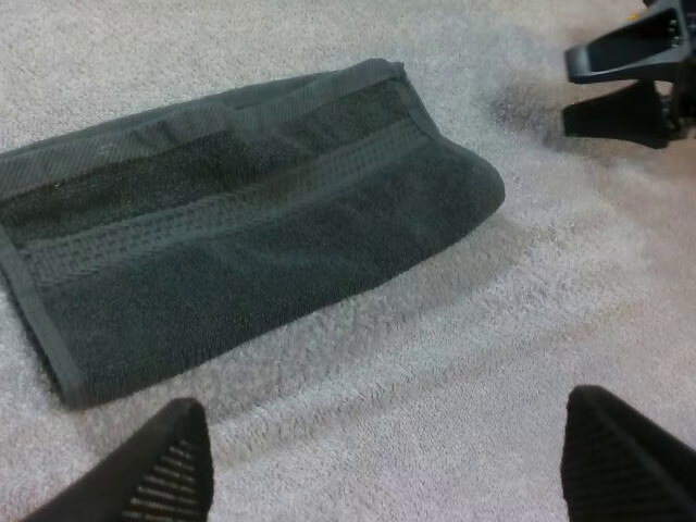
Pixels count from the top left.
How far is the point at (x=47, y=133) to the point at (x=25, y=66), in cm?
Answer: about 4.2 cm
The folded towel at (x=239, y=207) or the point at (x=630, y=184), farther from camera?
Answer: the point at (x=630, y=184)
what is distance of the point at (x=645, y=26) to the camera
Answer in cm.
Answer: about 43.1 cm
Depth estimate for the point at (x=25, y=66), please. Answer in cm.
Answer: about 35.4 cm
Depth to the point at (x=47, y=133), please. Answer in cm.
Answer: about 34.5 cm
